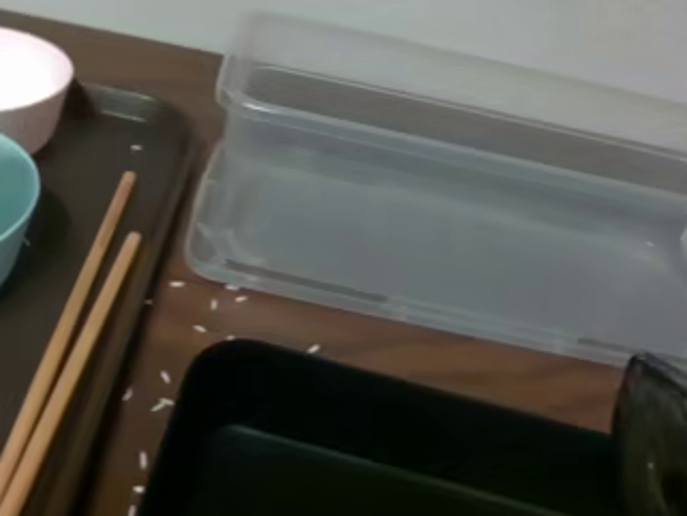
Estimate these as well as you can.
Suppose someone nudged the chopstick at (58, 345) closer to the gripper. In the camera's view, would it shift left or right?
Answer: Right
If the chopstick at (58, 345) were slid sideways to the nearer side edge of the photo, which edge would it reach, left or right?
Answer: Left
